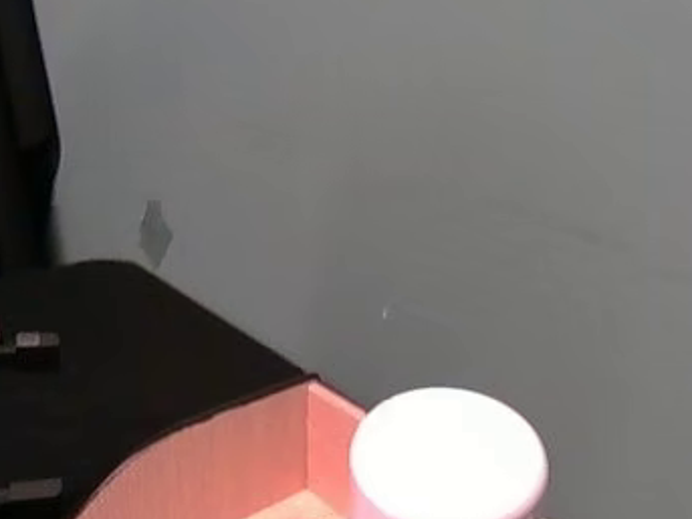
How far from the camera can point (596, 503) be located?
0.441 metres

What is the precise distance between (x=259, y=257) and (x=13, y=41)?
43.4 centimetres

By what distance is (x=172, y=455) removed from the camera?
30.1 centimetres

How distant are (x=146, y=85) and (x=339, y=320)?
312 millimetres

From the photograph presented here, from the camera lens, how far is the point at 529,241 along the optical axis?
442 millimetres

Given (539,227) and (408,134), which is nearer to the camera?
(539,227)

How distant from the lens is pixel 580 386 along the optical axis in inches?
17.08

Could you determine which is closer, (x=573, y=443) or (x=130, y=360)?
(x=573, y=443)

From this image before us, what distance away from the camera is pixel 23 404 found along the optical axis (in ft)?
1.900

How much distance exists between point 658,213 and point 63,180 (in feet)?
2.510

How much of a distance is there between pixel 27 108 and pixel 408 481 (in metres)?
0.888

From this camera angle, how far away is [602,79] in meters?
0.386

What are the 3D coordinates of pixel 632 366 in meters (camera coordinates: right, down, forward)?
(0.150, 0.056, 0.405)

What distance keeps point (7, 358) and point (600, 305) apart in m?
0.290

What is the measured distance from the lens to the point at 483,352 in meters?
0.488

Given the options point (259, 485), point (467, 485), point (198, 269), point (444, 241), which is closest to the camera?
point (467, 485)

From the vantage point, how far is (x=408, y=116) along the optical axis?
19.53 inches

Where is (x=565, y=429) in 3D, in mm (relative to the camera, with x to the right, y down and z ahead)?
(127, 98, 448)

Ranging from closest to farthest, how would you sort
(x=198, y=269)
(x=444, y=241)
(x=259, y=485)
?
(x=259, y=485), (x=444, y=241), (x=198, y=269)

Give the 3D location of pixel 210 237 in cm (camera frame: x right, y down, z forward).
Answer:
(-12.0, -1.9, 72.2)

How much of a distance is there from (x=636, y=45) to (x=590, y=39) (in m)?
0.026

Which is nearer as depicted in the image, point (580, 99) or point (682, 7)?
point (682, 7)

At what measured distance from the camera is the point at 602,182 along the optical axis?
0.398 metres
